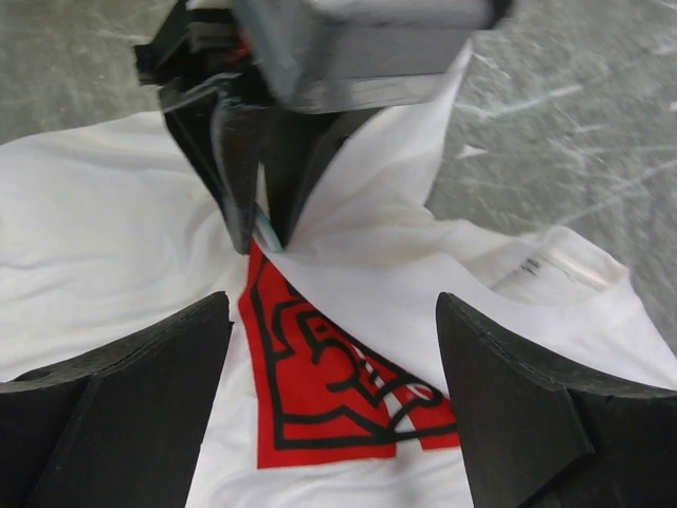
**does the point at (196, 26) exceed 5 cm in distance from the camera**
Yes

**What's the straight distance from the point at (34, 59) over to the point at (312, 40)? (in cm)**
The estimated distance from the point at (312, 40) to the point at (34, 59) is 43.3 cm.

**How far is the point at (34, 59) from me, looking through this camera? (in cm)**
The depth of the point at (34, 59) is 37.3 cm.

